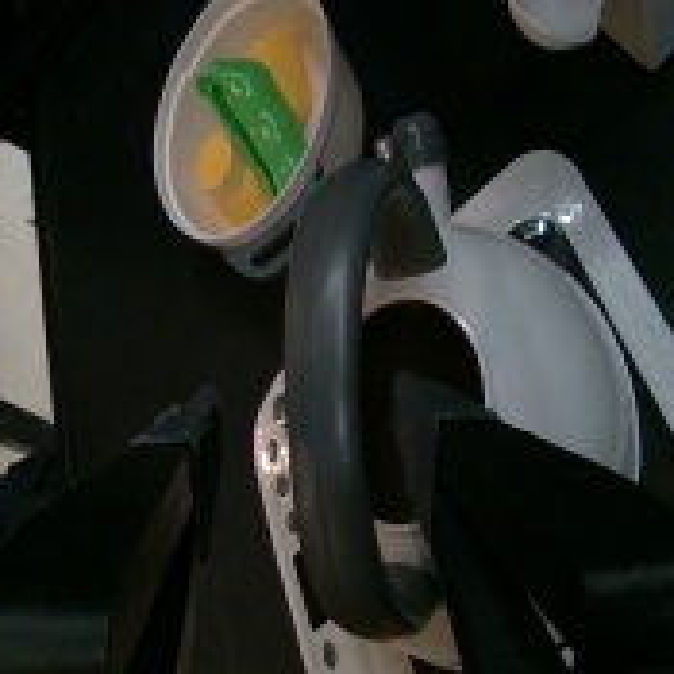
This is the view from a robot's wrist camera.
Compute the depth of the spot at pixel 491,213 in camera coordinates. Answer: 29.0cm
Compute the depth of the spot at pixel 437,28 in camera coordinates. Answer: 33.1cm
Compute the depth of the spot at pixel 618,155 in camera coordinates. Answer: 27.2cm
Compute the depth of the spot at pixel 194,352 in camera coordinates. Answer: 37.6cm
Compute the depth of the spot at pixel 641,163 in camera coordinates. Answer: 26.7cm
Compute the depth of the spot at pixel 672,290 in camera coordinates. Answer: 25.1cm
